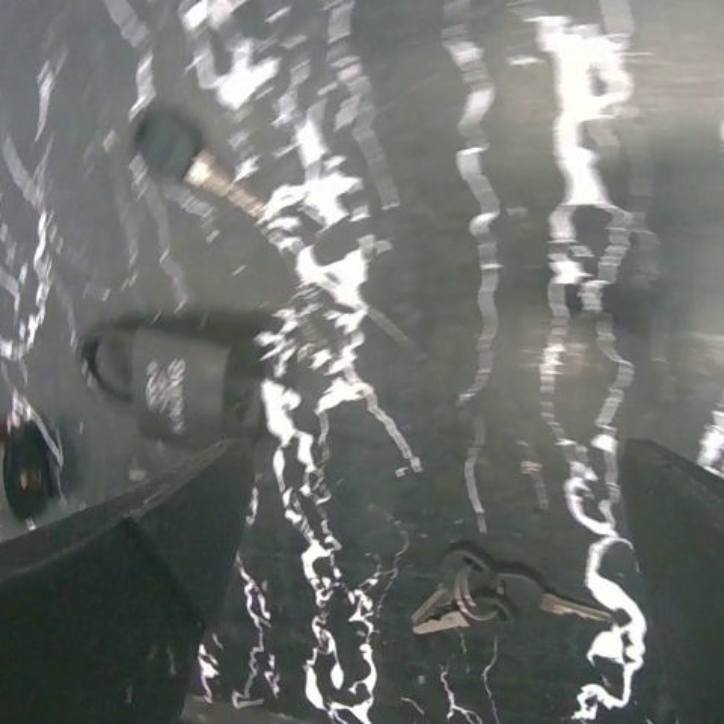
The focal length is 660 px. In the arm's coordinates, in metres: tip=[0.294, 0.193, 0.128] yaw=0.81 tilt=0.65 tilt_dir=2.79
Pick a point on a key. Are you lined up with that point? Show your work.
Key: pixel (521, 584)
Spot straight below the gripper: (520, 338)
Gap right in the picture ≈ 0.004 m
Gap up in the picture ≈ -0.111 m
Picture right, in the arm's axes = (cos(yaw), sin(yaw)) = (cos(0.81), sin(0.81)) = (0.689, 0.724)
Picture up, in the arm's axes = (-sin(yaw), cos(yaw)) = (-0.724, 0.689)
Move = gap right * picture right + gap up * picture up = 0.004 * (0.689, 0.724) + (-0.111) * (-0.724, 0.689) = (0.083, -0.074) m
New position = tip + move = (0.294, 0.193) + (0.083, -0.074) = (0.377, 0.119) m
Length of the move = sqrt(0.083^2 + (-0.074)^2) = 0.111 m
Lined up (within 0.02 m)? 0.111 >= 0.02, so no
